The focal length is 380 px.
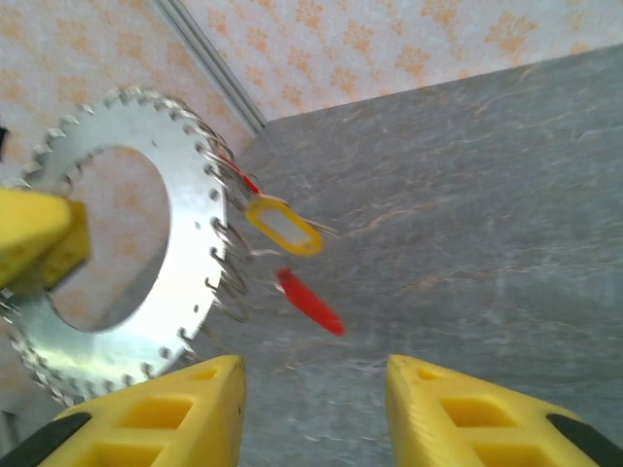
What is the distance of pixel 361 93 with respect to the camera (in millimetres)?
686

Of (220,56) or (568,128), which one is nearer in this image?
(568,128)

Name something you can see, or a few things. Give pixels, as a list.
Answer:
- yellow-tagged key [283, 227]
- keyring [190, 234]
- red-tagged key [310, 305]

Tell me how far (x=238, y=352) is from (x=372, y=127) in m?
0.381

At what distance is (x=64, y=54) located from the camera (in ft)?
2.112

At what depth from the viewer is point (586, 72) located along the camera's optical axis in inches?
16.31

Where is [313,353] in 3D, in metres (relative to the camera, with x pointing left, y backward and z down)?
(0.001, -0.354, 0.115)

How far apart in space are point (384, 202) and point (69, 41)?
616 mm

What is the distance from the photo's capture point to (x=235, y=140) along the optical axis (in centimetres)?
88.7

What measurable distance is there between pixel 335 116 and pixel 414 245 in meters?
0.390

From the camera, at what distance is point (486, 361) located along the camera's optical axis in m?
0.267

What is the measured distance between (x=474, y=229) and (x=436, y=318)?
0.318ft

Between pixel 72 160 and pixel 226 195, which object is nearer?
pixel 226 195

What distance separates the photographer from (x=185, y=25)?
76.5cm

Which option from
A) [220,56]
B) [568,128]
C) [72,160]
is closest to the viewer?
[72,160]

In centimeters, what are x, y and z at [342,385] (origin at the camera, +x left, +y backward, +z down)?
(-2.2, -31.5, 12.9)

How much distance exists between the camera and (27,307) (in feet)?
0.607

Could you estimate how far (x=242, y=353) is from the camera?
0.404 meters
